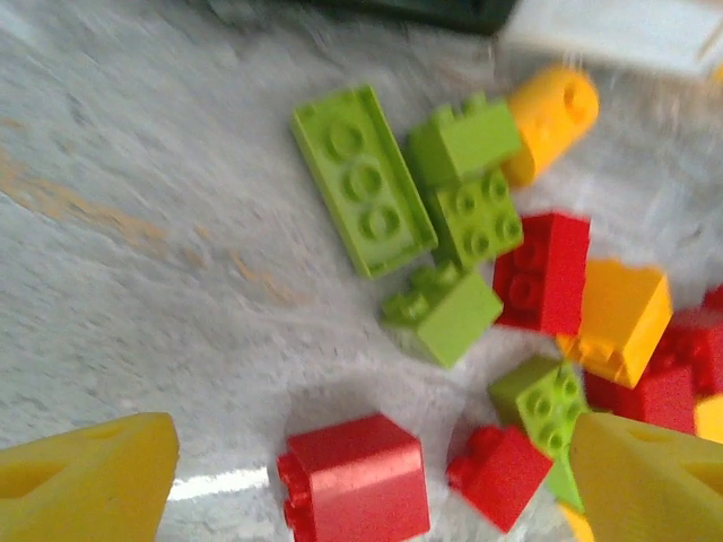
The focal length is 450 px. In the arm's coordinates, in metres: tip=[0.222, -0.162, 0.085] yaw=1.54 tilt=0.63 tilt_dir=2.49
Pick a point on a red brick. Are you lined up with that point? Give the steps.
Red brick: at (353, 474)
Where the gripper would land, going straight down: (294, 379)
Gap right in the image ≈ 0.011 m
Gap up in the image ≈ -0.025 m
Image right, in the arm's axes = (cos(yaw), sin(yaw)) = (cos(1.54), sin(1.54)) = (0.031, 1.000)
Image up, in the arm's axes = (-sin(yaw), cos(yaw)) = (-1.000, 0.031)
Move = gap right × image right + gap up × image up = 0.011 × (0.031, 1.000) + (-0.025) × (-1.000, 0.031) = (0.025, 0.010) m
New position = tip + move = (0.222, -0.162) + (0.025, 0.010) = (0.247, -0.152) m
Distance to move = √(0.025² + 0.010²) = 0.027 m
Lined up (within 0.02 m)? 0.027 ≥ 0.02, so no
